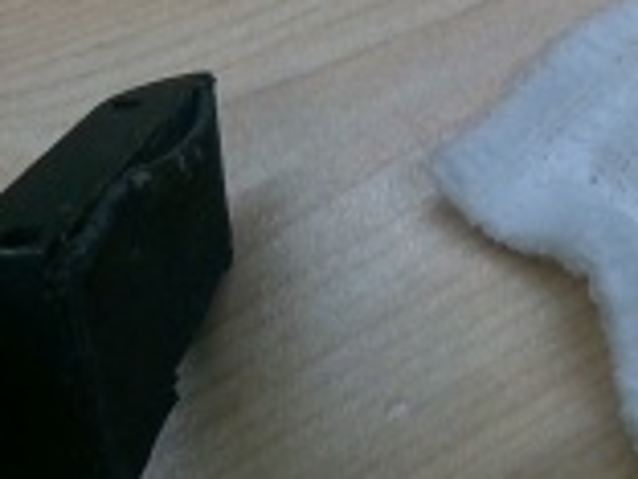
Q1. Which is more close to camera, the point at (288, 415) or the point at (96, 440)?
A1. point at (96, 440)

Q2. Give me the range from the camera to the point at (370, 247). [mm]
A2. 105

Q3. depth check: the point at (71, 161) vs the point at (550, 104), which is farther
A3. point at (550, 104)

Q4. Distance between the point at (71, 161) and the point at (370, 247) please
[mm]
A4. 39

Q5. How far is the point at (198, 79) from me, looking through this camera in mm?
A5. 90

